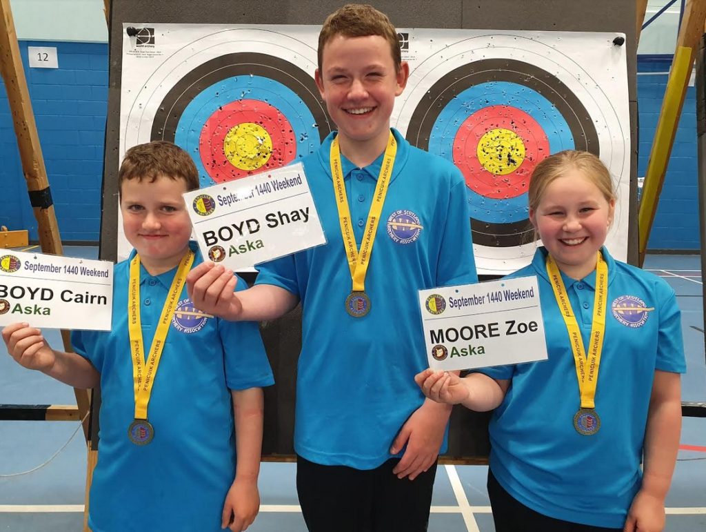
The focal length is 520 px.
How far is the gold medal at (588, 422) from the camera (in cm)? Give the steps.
Opposite edges: (573, 422), (600, 422)
True span ~ 6.3 cm
Span in pixels = 600 - 573 = 27 px
Distance = focal length * true span / span in pixels = 520 * 6.3 / 27 = 121.3 cm
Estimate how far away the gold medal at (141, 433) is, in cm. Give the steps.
Opposite edges: (141, 419), (141, 445)
True span ~ 6.0 cm
Span in pixels = 445 - 419 = 26 px
Distance = focal length * true span / span in pixels = 520 * 6.0 / 26 = 120.0 cm
